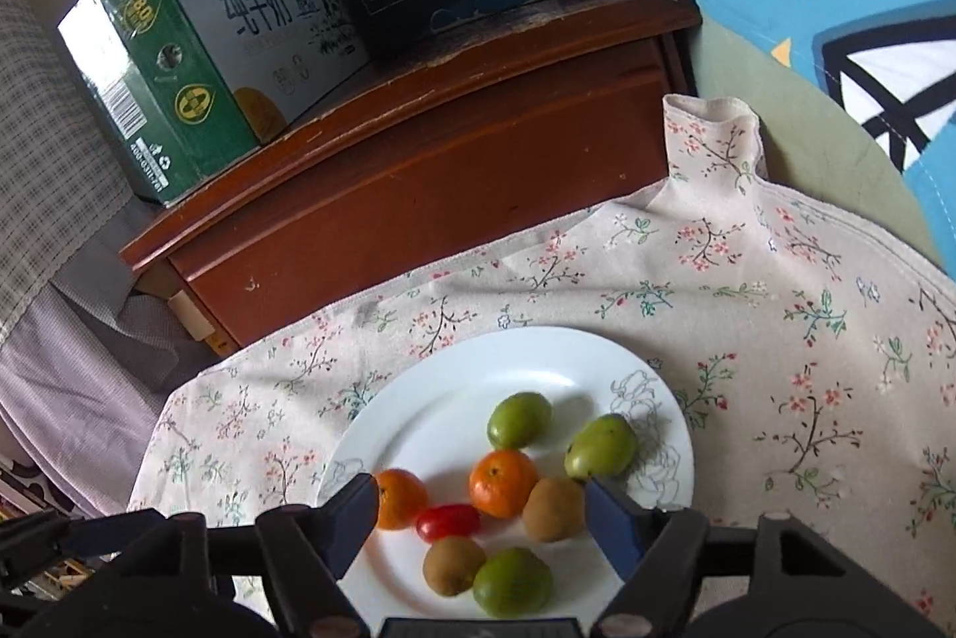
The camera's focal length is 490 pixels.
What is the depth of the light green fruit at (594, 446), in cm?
22.4
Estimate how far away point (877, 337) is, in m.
0.184
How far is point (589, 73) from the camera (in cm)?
28.6
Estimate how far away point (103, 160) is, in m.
0.513
